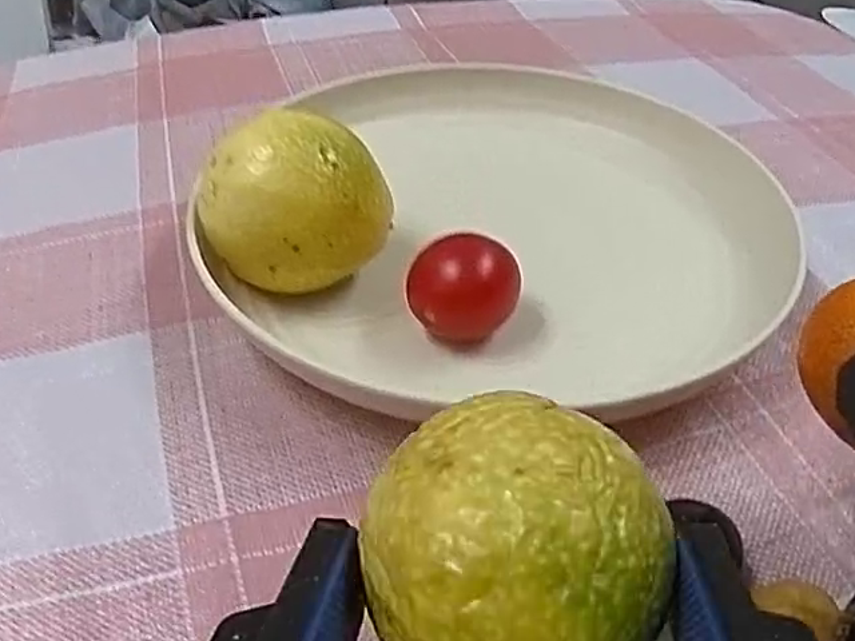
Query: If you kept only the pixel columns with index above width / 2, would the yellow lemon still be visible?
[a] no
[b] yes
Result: a
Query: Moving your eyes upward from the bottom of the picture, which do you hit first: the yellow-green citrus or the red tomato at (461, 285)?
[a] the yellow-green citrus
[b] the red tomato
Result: a
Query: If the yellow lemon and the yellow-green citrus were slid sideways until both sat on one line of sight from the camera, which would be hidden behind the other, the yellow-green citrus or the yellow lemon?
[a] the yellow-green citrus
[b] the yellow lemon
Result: b
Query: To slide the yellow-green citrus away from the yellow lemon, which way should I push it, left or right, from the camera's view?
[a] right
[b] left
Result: a
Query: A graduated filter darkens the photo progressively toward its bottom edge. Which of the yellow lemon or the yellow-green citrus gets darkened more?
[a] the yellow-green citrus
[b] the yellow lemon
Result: a
